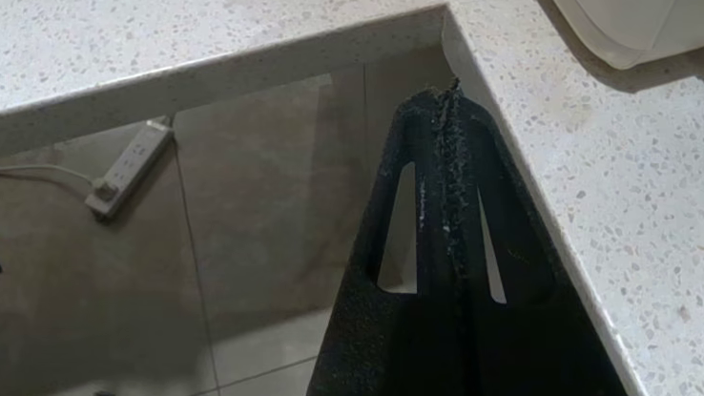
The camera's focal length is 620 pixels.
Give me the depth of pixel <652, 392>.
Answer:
Maybe 24.9 cm.
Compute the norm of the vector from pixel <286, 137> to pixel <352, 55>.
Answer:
97.3 cm
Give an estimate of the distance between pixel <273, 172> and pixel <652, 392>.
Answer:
approx 107.3 cm
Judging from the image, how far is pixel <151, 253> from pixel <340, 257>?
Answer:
About 36.0 cm, straight-line.
